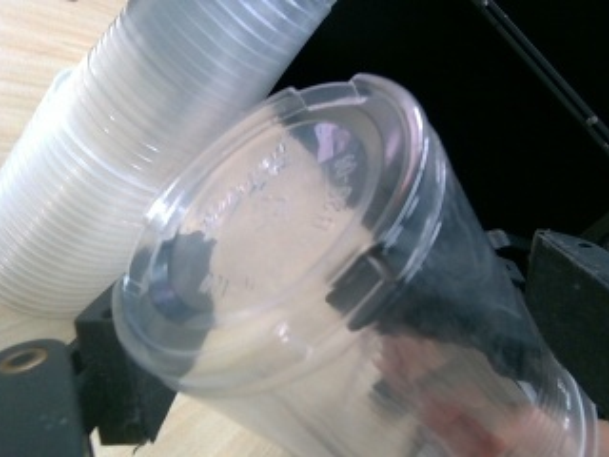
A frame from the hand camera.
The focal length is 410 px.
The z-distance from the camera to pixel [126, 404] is 7.1 cm.
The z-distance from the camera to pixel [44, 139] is 15.5 cm.
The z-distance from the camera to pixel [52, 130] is 15.3 cm.
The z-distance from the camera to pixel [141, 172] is 15.7 cm.
